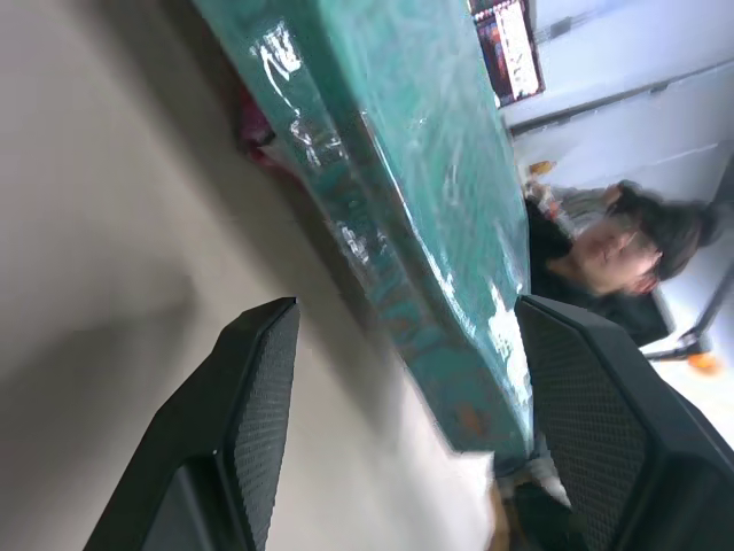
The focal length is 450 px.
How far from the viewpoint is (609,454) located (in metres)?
0.07

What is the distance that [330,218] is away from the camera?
0.11 metres

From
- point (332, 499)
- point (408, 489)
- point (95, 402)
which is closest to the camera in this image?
point (95, 402)

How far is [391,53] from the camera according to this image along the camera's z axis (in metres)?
0.12

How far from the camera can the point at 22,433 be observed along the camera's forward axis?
0.223 ft

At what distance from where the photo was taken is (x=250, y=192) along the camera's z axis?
135 millimetres

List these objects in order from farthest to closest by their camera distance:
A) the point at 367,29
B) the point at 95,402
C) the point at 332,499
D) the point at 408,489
the point at 408,489 → the point at 332,499 → the point at 367,29 → the point at 95,402

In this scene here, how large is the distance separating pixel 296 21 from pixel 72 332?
0.07 m

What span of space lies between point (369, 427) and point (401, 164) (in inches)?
4.22

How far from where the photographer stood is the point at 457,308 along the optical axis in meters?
0.13

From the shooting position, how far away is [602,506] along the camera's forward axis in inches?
2.66

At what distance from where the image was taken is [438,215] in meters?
0.13

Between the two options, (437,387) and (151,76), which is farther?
(437,387)

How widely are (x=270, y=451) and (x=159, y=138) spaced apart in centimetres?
7.7

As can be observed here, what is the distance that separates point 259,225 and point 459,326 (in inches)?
2.60

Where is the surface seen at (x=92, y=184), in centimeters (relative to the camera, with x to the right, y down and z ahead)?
(-5.4, -1.8, 8.7)

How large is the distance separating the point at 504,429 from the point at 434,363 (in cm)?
4.5

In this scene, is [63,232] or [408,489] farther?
[408,489]

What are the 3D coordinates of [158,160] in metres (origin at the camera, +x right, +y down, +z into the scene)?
(-0.049, -0.028, 0.105)

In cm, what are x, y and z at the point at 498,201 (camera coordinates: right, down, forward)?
(6.0, -3.6, 21.0)

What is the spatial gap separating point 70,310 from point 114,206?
0.02 m

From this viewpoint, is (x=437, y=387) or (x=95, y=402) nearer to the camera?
(x=95, y=402)

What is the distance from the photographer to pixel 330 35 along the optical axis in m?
0.09
